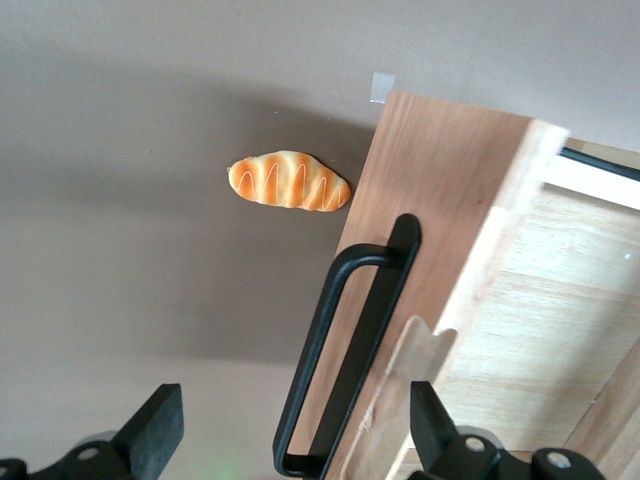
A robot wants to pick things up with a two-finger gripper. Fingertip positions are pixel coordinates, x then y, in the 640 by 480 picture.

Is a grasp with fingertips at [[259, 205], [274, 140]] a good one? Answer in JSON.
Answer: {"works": true}

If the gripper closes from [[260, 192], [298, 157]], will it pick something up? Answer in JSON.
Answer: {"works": false, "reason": "too_narrow"}

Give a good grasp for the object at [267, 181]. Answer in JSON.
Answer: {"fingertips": [[285, 210], [299, 140]]}

